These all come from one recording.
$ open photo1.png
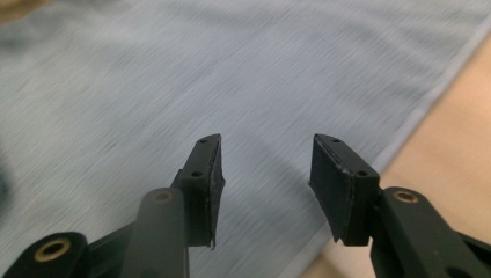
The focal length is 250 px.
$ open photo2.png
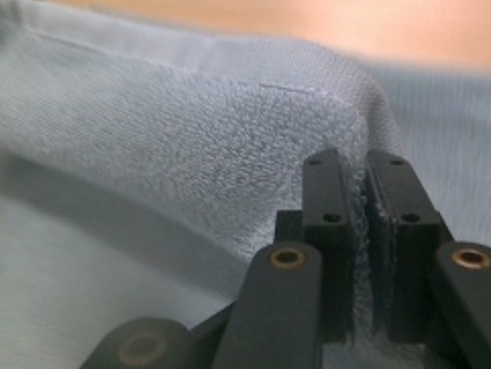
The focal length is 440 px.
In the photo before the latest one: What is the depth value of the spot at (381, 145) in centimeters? Close to 13.8 cm.
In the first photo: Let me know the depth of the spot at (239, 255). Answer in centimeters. It's roughly 12.5 cm from the lens.
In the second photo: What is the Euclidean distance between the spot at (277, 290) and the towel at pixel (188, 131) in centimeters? ~8.3 cm
